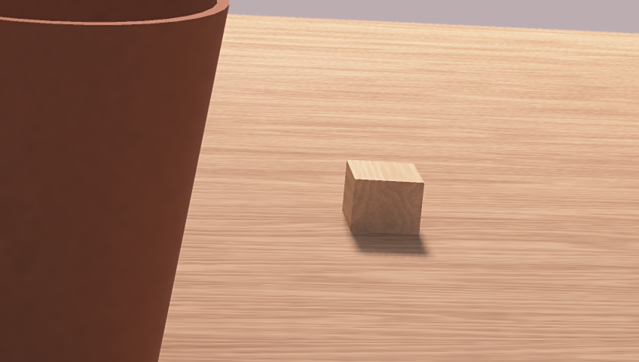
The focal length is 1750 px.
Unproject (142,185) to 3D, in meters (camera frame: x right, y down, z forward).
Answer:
(-0.042, 0.001, 0.414)

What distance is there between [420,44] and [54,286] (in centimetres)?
57.7

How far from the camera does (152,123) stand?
0.409m

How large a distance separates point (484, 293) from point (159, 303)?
6.18 inches

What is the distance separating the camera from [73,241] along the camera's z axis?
1.344 ft

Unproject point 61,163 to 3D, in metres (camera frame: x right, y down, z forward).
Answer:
(-0.059, -0.004, 0.401)

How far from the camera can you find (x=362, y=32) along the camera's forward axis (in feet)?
3.237

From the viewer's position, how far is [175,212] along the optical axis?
1.411ft

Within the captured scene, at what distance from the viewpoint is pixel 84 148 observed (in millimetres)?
401

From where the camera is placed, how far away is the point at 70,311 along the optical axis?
0.417 meters

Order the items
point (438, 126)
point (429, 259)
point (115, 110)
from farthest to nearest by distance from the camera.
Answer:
1. point (438, 126)
2. point (429, 259)
3. point (115, 110)

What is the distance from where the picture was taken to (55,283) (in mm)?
413

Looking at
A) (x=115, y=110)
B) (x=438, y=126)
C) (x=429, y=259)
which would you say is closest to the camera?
(x=115, y=110)

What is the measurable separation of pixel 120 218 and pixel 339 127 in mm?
357

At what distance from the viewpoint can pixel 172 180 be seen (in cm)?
42.3

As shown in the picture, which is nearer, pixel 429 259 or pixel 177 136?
pixel 177 136

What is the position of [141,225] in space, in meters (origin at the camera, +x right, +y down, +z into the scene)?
(-0.043, 0.011, 0.419)

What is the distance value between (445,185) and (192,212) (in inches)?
4.50

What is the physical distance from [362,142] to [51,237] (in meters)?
0.345

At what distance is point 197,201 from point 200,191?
1.4 centimetres

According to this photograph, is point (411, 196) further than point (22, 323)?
Yes

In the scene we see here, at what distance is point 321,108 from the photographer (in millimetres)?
796

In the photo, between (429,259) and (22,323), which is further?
(429,259)
